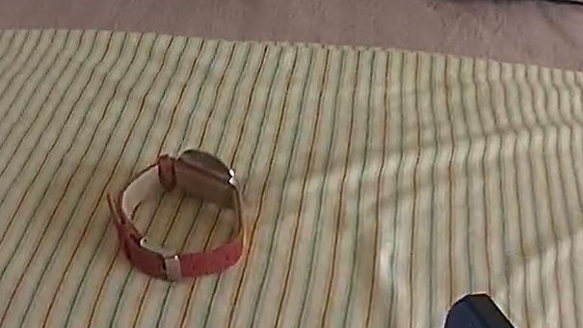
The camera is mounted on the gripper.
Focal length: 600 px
Which side of the red-strapped watch would you tap to send it toward the middle of the picture, left or right? left
Which way should a virtual pan shift the view, left or right, so that the red-strapped watch drifts toward the centre? left
